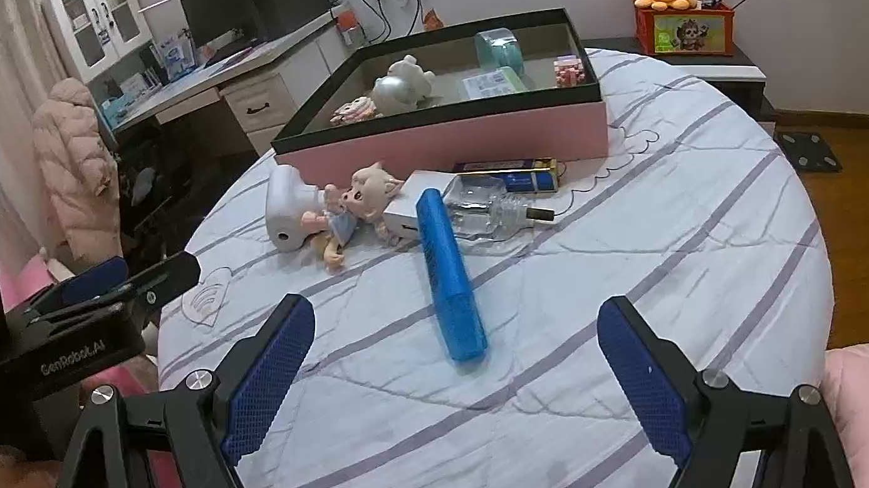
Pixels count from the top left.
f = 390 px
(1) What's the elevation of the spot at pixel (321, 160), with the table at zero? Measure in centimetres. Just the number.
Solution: 3.3
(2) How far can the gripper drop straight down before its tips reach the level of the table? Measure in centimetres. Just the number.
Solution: 6.8
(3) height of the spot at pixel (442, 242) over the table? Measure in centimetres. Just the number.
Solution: 2.8
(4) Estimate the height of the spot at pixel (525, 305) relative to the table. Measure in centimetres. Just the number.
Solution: 0.0
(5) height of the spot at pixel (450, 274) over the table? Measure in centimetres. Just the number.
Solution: 2.4
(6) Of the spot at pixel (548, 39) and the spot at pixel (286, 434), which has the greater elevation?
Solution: spot at pixel (548, 39)
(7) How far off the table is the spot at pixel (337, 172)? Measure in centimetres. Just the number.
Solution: 1.9
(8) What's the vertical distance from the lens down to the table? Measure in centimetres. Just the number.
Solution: 17.3
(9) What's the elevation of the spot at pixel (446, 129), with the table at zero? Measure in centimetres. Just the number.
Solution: 4.1
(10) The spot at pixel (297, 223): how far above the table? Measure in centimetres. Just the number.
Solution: 2.5
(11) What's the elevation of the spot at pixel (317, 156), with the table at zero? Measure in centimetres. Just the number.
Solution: 3.7
